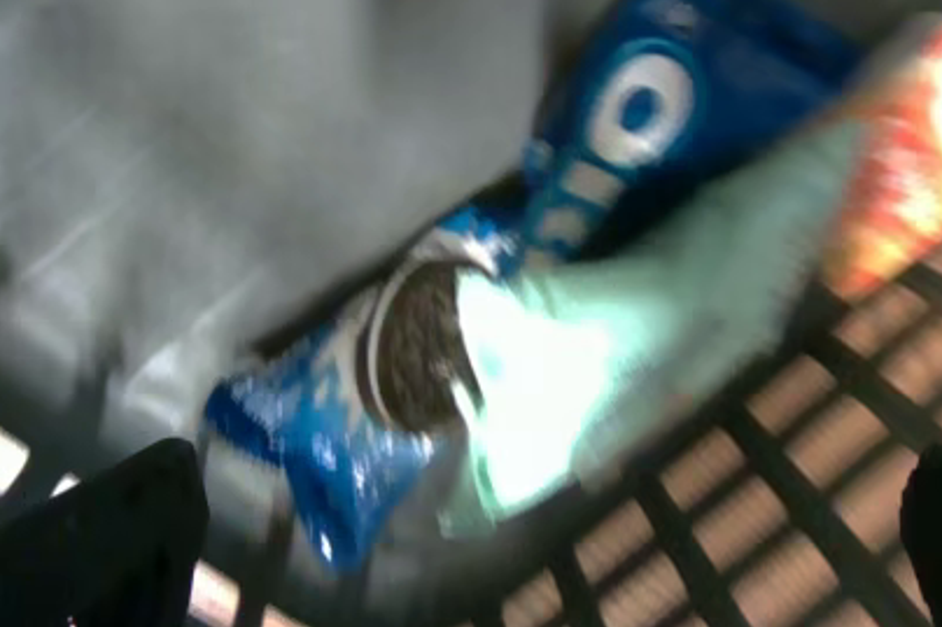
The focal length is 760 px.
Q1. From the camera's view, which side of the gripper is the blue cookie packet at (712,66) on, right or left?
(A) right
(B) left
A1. (A) right

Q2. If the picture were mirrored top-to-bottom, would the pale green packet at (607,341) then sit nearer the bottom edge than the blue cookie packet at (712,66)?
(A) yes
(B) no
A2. (B) no

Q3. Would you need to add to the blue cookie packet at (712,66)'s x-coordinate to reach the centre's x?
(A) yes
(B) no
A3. (B) no

